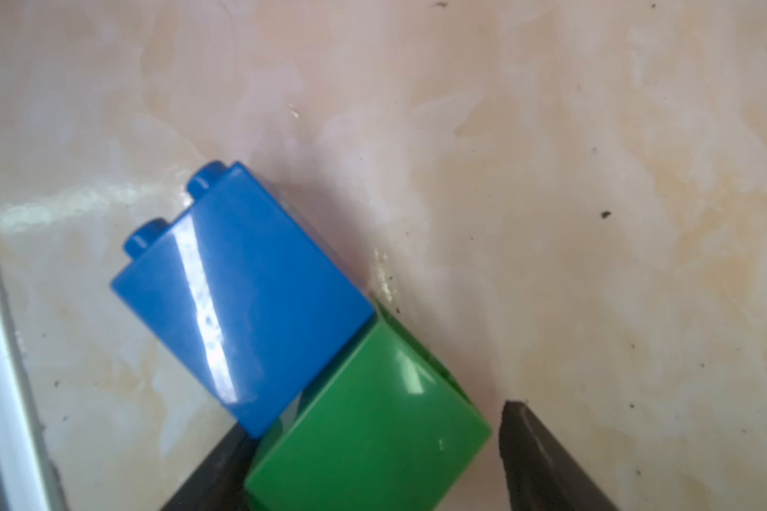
Is the pixel column number of the blue lego brick at x=236, y=290 higher than that of the image's centre column?
Answer: No.
Sweeping the green square studded brick at x=353, y=476 farther from the blue lego brick at x=236, y=290: fingers go on which side of the green square studded brick at x=353, y=476, left or right, in the camera view?
Answer: Left.
